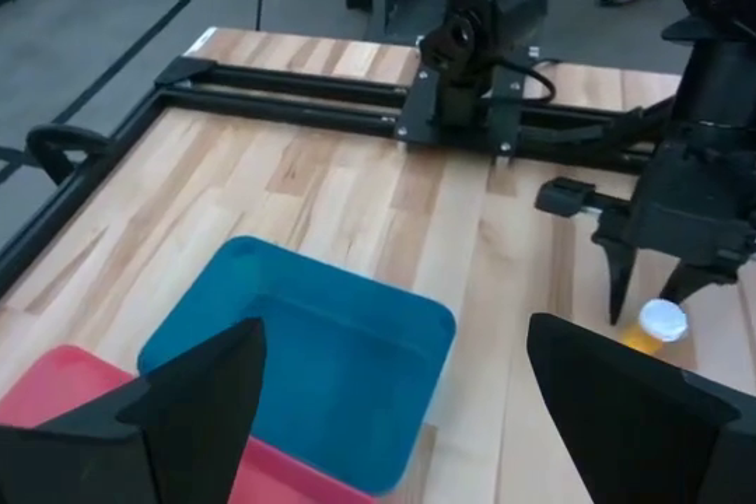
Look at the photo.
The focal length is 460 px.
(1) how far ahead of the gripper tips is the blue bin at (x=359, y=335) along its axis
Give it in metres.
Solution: approx. 0.229 m
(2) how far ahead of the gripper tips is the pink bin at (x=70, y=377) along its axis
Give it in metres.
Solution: approx. 0.173 m
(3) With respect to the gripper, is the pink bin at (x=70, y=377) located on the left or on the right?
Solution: left
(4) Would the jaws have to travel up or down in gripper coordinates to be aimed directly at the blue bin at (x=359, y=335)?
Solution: down
